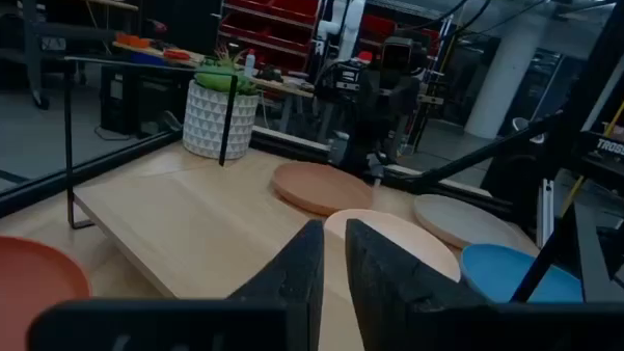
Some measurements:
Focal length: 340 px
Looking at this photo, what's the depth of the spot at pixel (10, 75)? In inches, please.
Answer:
127.8 in.
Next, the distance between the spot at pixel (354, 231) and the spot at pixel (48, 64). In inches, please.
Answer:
174.9 in.
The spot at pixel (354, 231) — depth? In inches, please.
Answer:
3.7 in.
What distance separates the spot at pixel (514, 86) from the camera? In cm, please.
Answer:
441.6 cm.
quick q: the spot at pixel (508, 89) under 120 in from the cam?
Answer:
Nope.
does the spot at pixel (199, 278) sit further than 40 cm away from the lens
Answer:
Nope.
